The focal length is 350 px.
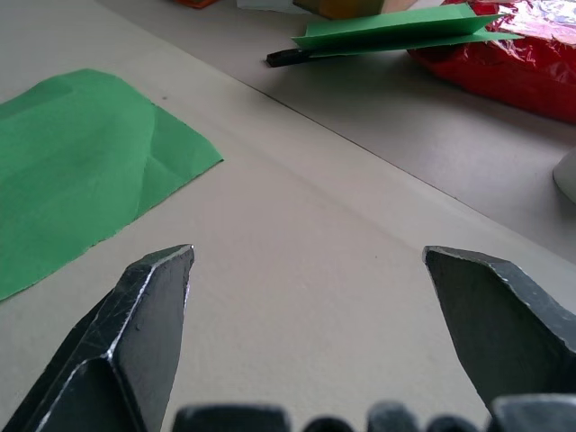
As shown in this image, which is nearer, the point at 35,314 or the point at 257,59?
the point at 35,314

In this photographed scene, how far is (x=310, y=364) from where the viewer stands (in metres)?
0.160

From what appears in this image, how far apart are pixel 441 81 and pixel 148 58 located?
10.57 inches

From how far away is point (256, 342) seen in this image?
163mm

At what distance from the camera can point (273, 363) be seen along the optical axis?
6.23 inches

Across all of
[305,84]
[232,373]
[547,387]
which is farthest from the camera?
[305,84]

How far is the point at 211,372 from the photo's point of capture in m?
0.152

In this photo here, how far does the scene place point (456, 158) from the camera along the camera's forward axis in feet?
0.886

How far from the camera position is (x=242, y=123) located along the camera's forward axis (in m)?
0.261

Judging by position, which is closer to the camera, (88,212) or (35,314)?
(35,314)

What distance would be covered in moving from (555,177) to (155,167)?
0.278 metres

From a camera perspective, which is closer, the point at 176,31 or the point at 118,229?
the point at 118,229

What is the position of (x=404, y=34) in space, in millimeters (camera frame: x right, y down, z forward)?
(84, -129, 252)

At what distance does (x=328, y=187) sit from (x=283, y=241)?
0.054 meters

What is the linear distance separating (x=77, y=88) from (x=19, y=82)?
44 millimetres

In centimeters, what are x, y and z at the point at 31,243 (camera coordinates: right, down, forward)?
(-13.4, 1.5, 18.1)

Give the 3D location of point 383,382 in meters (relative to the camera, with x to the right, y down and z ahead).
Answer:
(0.044, 0.077, 0.159)

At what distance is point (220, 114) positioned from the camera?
0.264 metres

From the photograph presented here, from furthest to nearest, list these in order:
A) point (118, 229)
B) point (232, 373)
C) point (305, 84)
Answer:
1. point (305, 84)
2. point (118, 229)
3. point (232, 373)

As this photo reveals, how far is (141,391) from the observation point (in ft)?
0.216

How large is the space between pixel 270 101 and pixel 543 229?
0.218 m

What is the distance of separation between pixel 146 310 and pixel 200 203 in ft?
0.467

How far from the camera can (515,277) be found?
2.81 inches
